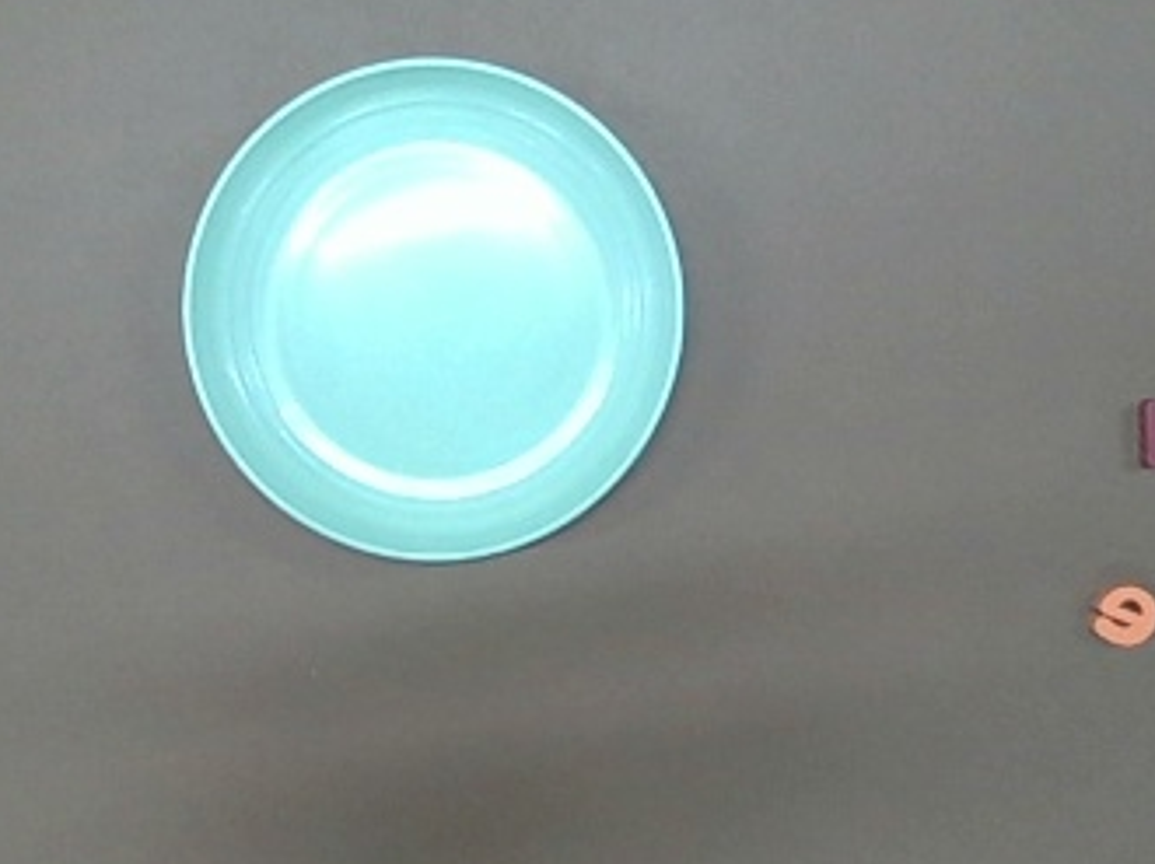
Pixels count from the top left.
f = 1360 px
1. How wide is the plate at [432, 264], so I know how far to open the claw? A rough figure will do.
8 inches.
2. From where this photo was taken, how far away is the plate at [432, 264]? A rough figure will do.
22 inches.
